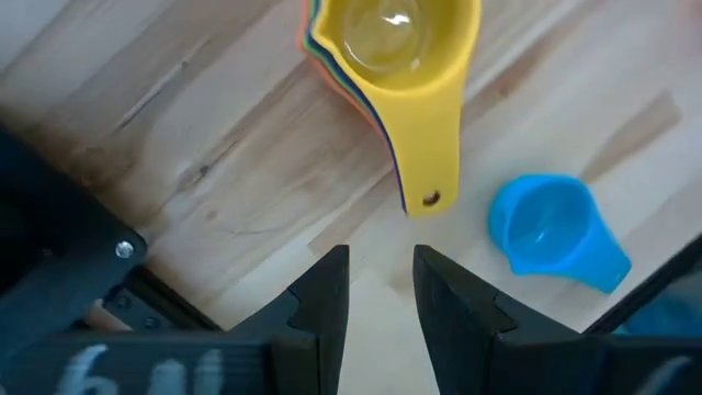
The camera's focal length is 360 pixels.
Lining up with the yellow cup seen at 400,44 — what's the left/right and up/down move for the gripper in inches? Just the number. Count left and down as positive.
[-1, -3]
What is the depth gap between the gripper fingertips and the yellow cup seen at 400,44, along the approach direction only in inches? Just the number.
4
